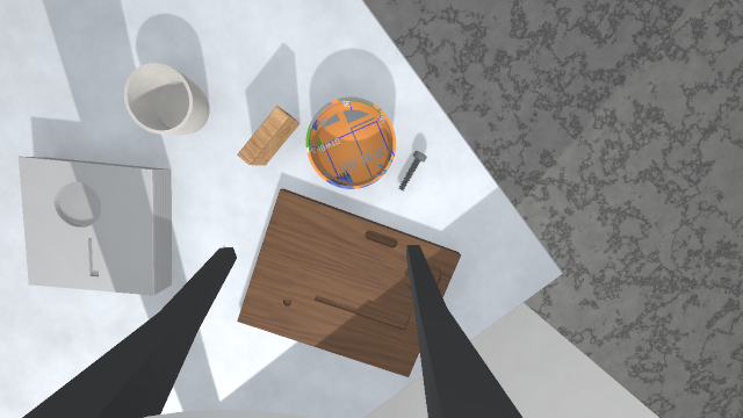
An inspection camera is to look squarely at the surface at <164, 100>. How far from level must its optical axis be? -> 90°
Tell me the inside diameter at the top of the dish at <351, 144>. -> 84 mm
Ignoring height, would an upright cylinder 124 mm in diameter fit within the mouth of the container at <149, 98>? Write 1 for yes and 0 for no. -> 0
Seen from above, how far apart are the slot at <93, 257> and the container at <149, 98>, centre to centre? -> 185 mm
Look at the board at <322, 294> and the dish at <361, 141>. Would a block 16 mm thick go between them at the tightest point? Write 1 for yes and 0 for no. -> 1
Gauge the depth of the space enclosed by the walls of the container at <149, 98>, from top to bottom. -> 32 mm
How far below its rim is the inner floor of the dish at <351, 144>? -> 31 mm
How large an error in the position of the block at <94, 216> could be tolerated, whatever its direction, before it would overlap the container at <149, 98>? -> 37 mm
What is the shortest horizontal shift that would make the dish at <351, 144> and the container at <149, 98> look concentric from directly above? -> 190 mm
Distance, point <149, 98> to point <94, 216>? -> 139 mm
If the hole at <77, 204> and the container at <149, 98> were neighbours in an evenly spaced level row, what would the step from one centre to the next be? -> 144 mm
